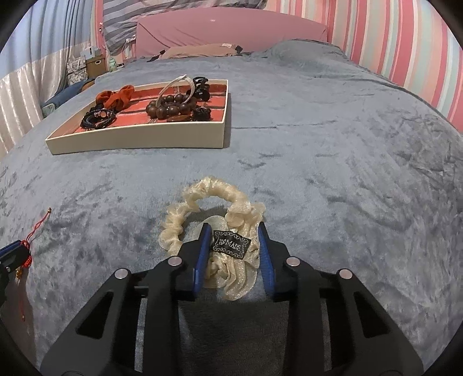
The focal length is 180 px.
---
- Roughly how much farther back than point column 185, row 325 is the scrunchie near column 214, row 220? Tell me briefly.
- Around 1.6 inches, I think.
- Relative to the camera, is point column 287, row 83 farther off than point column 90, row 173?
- yes
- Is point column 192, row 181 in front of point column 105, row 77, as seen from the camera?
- yes
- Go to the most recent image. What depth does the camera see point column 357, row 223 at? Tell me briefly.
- 5.2 inches, roughly.
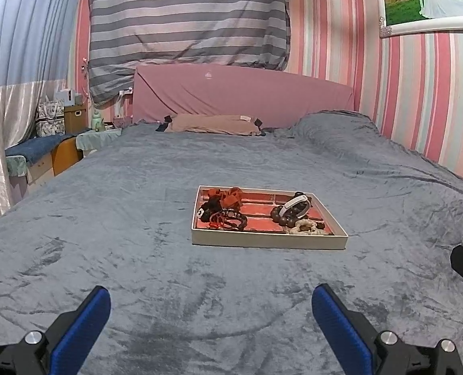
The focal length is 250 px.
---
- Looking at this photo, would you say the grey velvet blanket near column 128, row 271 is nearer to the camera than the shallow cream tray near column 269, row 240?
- yes
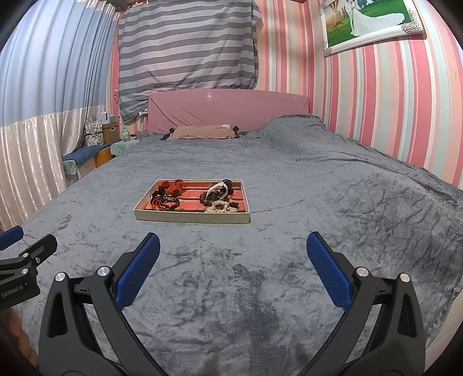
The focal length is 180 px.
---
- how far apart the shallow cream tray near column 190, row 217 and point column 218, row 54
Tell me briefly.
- Close to 79.8 inches.
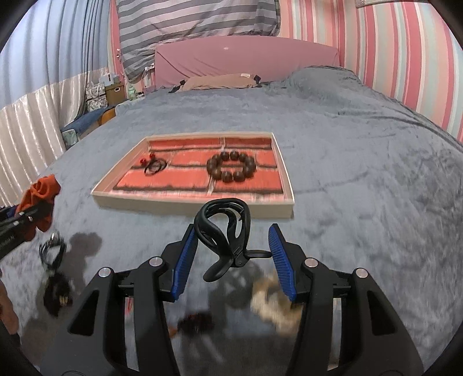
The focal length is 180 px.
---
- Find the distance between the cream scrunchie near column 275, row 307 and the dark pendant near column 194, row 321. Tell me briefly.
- Around 3.0 inches.
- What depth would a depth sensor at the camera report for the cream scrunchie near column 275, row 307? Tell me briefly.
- About 5.0 inches from the camera.
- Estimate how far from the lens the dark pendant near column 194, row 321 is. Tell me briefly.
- 5.1 inches.
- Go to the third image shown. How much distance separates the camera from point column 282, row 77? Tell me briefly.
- Approximately 76.2 inches.
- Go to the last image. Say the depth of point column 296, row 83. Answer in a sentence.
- The camera is 48.9 inches from point column 296, row 83.
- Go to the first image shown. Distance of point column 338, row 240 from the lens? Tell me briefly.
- Depth: 4.8 inches.
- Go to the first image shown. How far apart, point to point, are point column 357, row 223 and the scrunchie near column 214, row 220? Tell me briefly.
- 5.1 inches
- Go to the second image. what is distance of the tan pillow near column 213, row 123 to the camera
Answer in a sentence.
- Its depth is about 73.0 inches.
